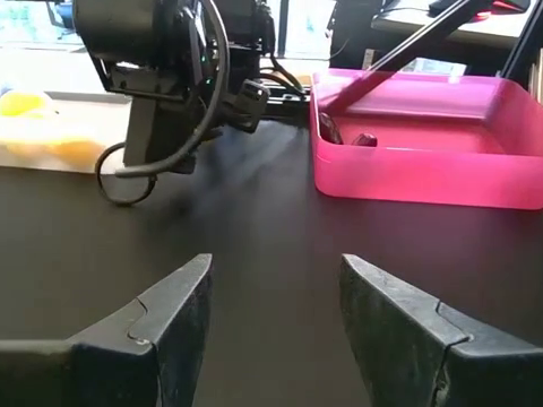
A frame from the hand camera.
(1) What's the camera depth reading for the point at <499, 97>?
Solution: roughly 48.5cm
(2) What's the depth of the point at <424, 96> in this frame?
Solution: roughly 50.3cm
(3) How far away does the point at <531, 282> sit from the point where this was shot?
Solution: roughly 31.7cm
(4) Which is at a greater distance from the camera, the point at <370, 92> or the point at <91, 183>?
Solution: the point at <370, 92>
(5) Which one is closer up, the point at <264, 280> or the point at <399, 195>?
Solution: the point at <264, 280>
